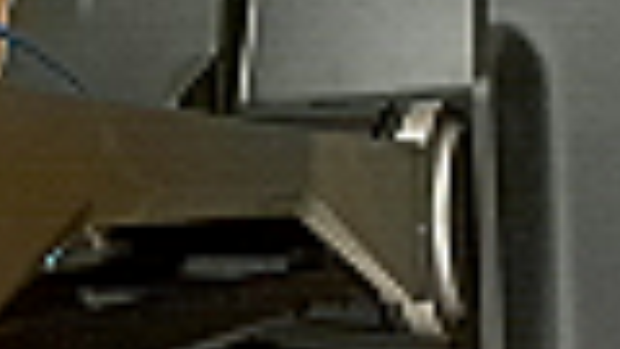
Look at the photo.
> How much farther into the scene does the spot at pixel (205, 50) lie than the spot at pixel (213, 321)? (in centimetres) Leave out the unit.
26.1
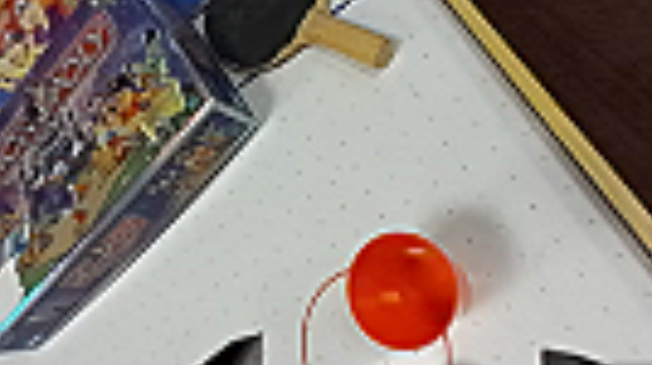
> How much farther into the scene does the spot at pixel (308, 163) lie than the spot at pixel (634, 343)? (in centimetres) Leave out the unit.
14.4
